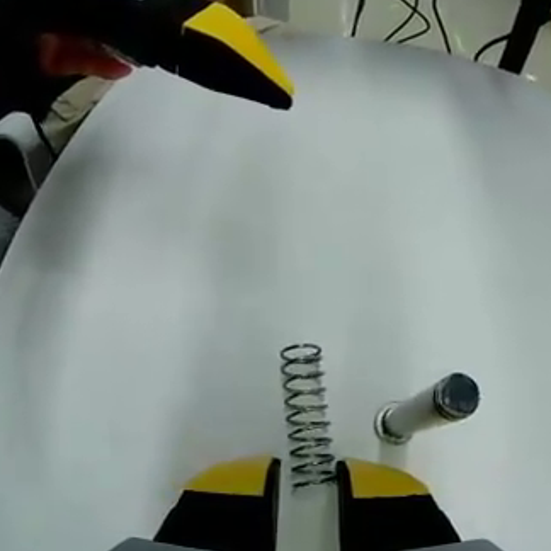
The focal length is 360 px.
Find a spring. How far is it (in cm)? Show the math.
Pixel: (301, 395)
Edge pixels: (284, 417), (326, 414)
Apparent span = sqrt((326 - 284)**2 + (417 - 414)**2) = 42 px
Physical span ~ 1.6 cm
Depth = focal length * physical span / apparent span = 360 * 1.6 / 42 = 13.7 cm
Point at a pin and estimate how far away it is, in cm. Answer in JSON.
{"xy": [427, 405], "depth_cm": 9.0}
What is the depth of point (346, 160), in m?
0.20
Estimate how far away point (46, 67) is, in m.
0.13
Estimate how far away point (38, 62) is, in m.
0.12
